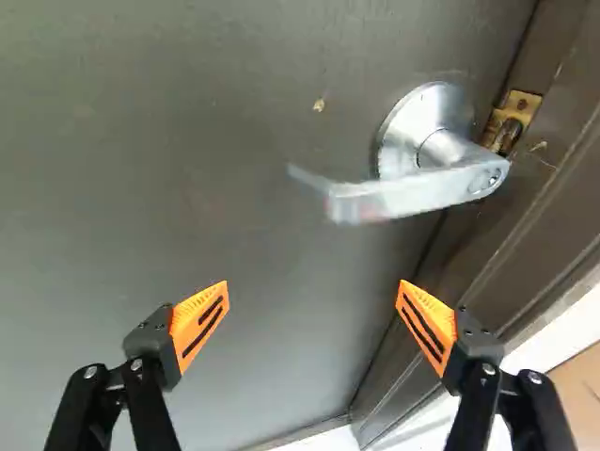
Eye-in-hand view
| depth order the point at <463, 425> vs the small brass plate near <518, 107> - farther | the small brass plate near <518, 107> |
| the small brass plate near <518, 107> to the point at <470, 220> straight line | 0.098m |
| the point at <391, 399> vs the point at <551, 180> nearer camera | the point at <551, 180> |
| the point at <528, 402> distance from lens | 0.084m |
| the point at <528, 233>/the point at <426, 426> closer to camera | the point at <528, 233> |
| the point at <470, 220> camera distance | 0.212m |
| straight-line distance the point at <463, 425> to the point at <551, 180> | 0.176m |
